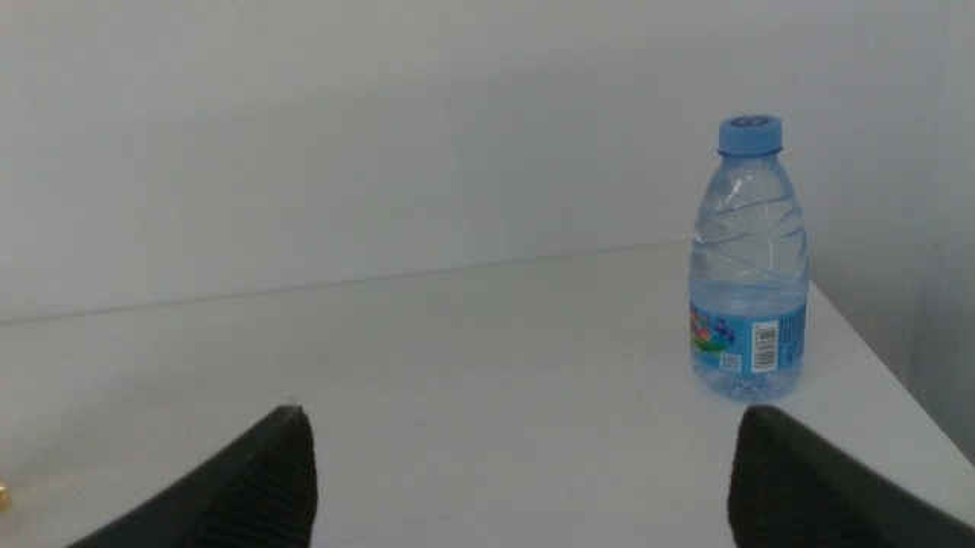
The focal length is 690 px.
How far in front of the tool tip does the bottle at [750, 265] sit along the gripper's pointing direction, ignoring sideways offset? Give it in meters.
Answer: Around 0.256 m to go.
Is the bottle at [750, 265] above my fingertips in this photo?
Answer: Yes.
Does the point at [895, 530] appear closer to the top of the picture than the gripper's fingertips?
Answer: No.
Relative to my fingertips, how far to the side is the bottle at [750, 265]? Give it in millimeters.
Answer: Just about 136 mm right.
